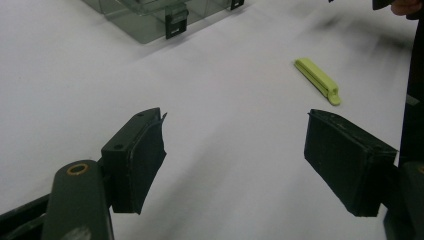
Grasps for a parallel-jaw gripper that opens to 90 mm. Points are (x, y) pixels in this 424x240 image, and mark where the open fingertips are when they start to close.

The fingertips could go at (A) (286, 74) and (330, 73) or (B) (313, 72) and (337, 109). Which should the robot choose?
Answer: A

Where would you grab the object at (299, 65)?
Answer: [[299, 87], [332, 75]]

